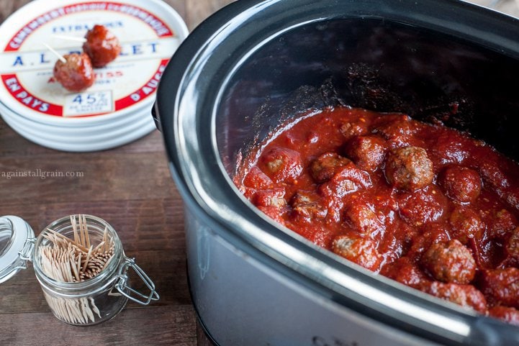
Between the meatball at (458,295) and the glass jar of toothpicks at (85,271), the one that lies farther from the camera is the glass jar of toothpicks.
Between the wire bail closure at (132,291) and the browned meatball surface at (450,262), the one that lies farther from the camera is the wire bail closure.
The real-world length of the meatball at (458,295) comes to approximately 0.035 m.
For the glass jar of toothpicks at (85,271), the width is 0.063 m.
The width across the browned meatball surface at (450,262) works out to 0.032 m.
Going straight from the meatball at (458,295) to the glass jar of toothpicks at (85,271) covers 0.240 m.
